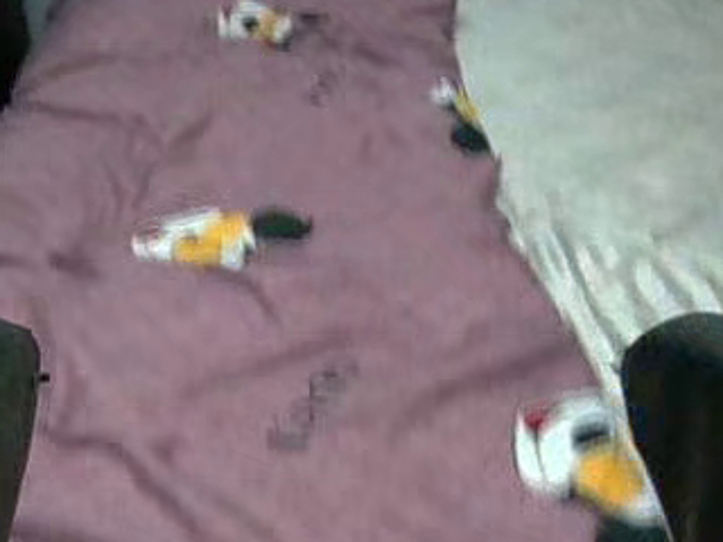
Estimate the camera's range to pixel x=82, y=19. Use cm.
106.2 cm
Distance, pixel x=279, y=224 to pixel x=256, y=123? Use cm.
19.2 cm
How far back from the lens is pixel x=168, y=466? Use cm.
48.6 cm
